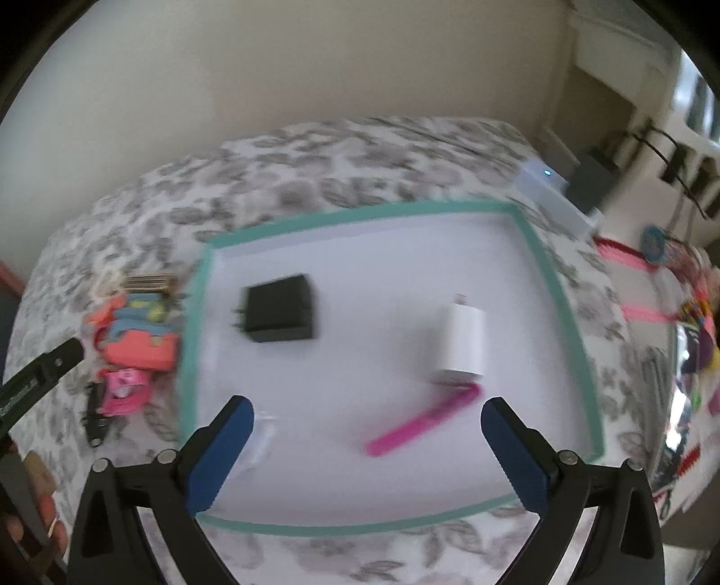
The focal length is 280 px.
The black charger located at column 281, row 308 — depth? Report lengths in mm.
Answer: 183 millimetres
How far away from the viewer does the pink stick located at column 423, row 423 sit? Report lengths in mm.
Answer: 159 millimetres
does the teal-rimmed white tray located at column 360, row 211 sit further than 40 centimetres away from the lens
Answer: no
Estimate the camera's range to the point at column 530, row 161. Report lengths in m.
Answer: 0.252 metres
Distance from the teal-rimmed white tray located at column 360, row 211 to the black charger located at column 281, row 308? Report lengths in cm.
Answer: 10.6 centimetres
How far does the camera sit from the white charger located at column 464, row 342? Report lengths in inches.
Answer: 6.0 inches
